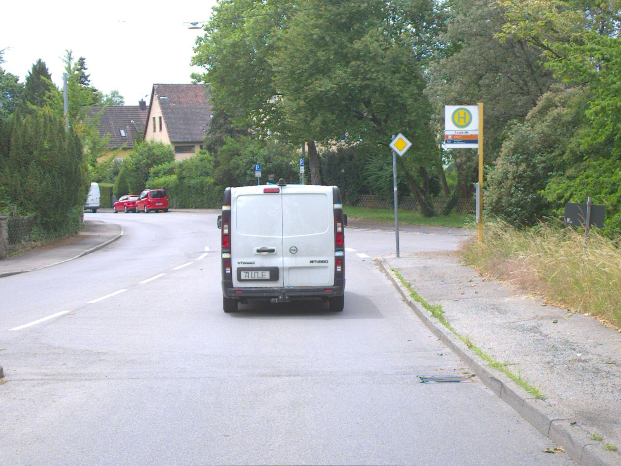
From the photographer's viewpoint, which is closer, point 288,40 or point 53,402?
point 53,402

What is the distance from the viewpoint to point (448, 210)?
62.0 meters

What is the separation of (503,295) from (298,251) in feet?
11.8

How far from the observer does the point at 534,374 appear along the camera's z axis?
11342mm

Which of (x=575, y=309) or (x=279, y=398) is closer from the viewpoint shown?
(x=279, y=398)

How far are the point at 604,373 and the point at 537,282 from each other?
9.85 metres

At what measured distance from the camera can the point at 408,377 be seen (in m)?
12.3

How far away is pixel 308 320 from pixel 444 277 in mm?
6994

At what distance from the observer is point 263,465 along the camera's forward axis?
26.3 feet

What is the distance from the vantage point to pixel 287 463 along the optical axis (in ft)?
26.8

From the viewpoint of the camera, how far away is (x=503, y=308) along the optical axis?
1858 cm

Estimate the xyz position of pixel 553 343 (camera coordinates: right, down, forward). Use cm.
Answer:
(251, 113, 1377)

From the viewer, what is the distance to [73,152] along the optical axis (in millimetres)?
46554

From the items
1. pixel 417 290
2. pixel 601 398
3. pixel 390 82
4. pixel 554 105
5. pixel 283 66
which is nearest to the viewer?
pixel 601 398

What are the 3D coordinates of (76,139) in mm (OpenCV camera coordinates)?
(-8261, -3282, 46857)

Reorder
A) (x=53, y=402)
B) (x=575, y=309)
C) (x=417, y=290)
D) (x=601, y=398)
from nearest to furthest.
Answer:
(x=601, y=398)
(x=53, y=402)
(x=575, y=309)
(x=417, y=290)

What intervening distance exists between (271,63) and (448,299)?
2036 inches

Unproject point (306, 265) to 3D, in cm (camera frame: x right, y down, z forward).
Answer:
(-6, 45, 1897)

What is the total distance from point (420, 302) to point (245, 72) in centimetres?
5316

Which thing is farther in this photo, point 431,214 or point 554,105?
point 431,214

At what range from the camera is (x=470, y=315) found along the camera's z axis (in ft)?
57.3

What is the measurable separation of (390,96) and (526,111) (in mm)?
34193

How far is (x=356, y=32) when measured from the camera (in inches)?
2246
